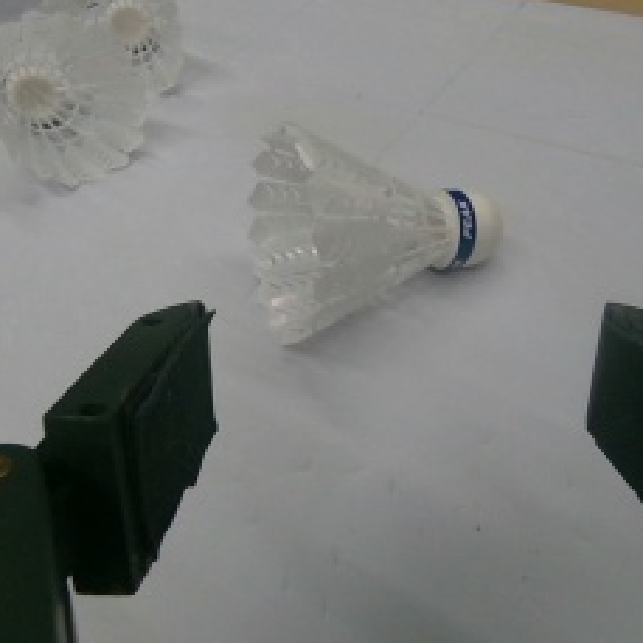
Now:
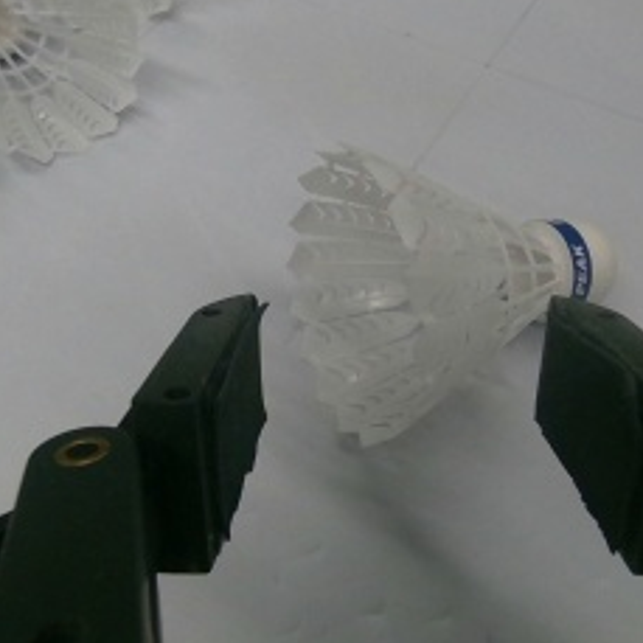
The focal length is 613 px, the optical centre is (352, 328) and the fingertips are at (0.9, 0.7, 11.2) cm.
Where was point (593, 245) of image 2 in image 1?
[479, 207]
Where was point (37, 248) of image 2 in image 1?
[60, 243]
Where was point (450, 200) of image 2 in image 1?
[363, 174]
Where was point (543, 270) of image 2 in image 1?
[436, 231]
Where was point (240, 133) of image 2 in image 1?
[223, 164]
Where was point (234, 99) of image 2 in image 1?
[220, 143]
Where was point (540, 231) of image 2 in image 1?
[438, 198]
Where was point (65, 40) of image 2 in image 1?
[93, 107]
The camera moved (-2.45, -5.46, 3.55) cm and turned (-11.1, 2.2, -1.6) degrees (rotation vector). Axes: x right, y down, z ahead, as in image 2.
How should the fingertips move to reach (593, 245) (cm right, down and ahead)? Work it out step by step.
In image 1: (479, 207)
Lens distortion: small
Corrected for the turn = (479, 207) rotated by (11.1, -2.2, 1.6) degrees = (467, 82)
Disparity in y = 82 − 245 = -163 px
Pixels from centre = 82 − 328 = -246 px
Depth = (focal length × move down − pixels from centre × move ahead) ÷ disparity = (613 × (-5.46) − (-246) × 3.55) ÷ (-163) = (-3346.98 − (-873.3)) ÷ (-163) = -2473.68 ÷ (-163) = 15.2 cm
Right of the camera = (x − centre x) × depth ÷ focal length = (593 − 352) × 15.2 ÷ 613 = 6.0 cm
Down from the camera = (y − centre y) × depth ÷ focal length = (245 − 328) × 15.2 ÷ 613 = -2.1 cm
From the fingertips = (right, down, depth) − fingertips = (6.0, -2.1, 15.2) − (0.9, 0.7, 11.2) = (5.1, -2.8, 4.0) cm
Between the fingers? no
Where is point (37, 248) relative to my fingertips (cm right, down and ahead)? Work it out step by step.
In image 1: (60, 243)
Lens distortion: small
Corrected for the turn = (60, 243) rotated by (11.1, -2.2, 1.6) degrees = (19, 105)
Disparity in y = 105 − 248 = -143 px
Pixels from centre = 105 − 328 = -223 px
Depth = (focal length × move down − pixels from centre × move ahead) ÷ disparity = (613 × (-5.46) − (-223) × 3.55) ÷ (-143) = (-3346.98 − (-791.65)) ÷ (-143) = -2555.33 ÷ (-143) = 17.9 cm
Right of the camera = (x − centre x) × depth ÷ focal length = (37 − 352) × 17.9 ÷ 613 = -9.2 cm
Down from the camera = (y − centre y) × depth ÷ focal length = (248 − 328) × 17.9 ÷ 613 = -2.3 cm
From the fingertips = (right, down, depth) − fingertips = (-9.2, -2.3, 17.9) − (0.9, 0.7, 11.2) = (-10.1, -3.0, 6.7) cm
Between the fingers? no
